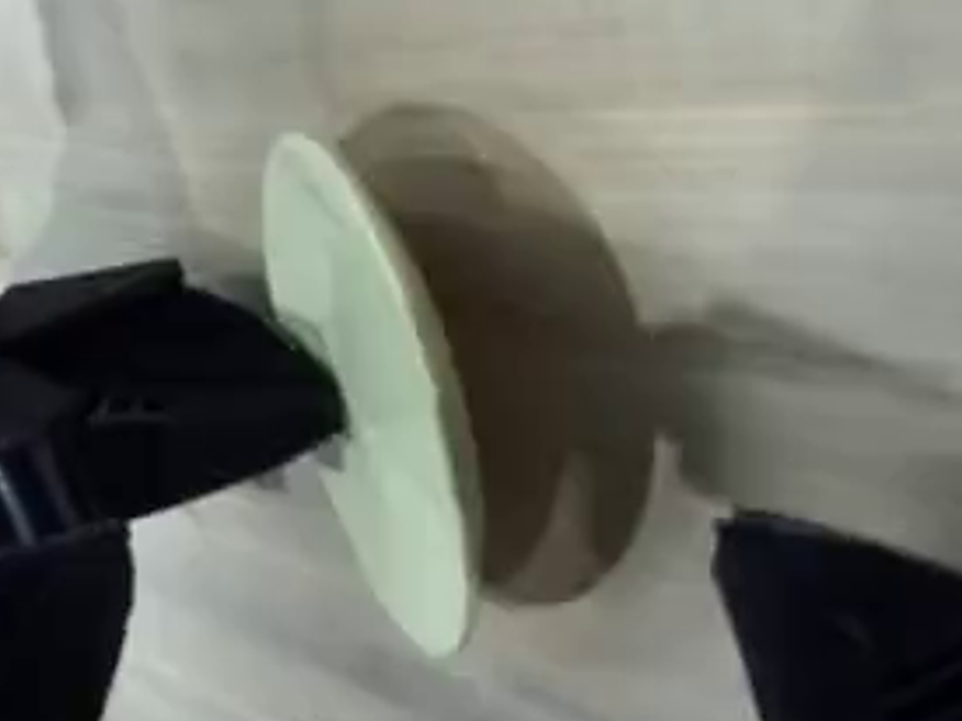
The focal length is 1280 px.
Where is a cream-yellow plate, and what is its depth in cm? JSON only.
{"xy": [421, 575], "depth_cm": 26.3}
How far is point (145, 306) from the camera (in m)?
0.326
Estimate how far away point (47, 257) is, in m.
0.427
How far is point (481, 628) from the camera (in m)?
0.310
